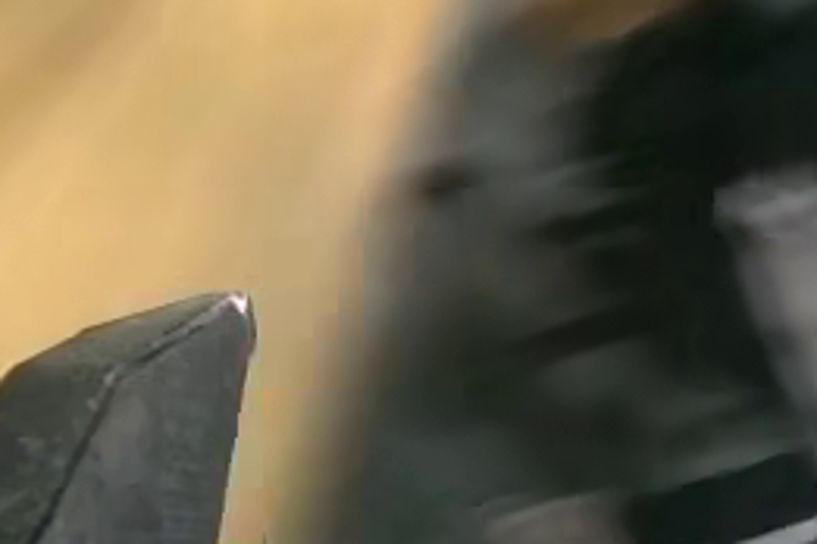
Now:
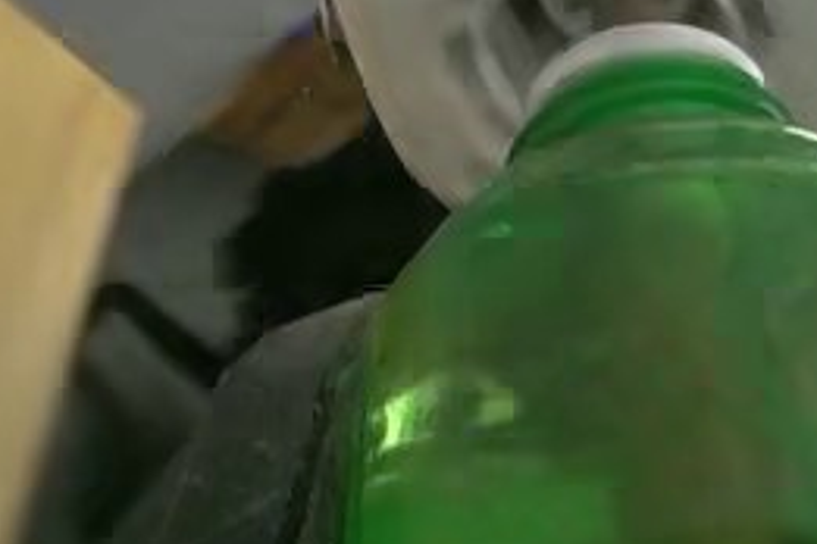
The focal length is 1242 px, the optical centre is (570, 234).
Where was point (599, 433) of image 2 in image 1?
moved
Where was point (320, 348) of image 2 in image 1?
on the gripper
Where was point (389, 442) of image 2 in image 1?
moved
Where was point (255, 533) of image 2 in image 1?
on the gripper
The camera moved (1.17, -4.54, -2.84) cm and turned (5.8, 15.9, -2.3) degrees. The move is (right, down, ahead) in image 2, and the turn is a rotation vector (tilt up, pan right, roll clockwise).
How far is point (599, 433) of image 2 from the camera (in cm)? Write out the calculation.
In image 1: it moved, so can't triangulate
Depth by eye ≈ 6.3 cm
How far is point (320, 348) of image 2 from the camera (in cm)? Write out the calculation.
In image 1: it moves with the camera, so can't triangulate
Depth by eye ≈ 7.8 cm
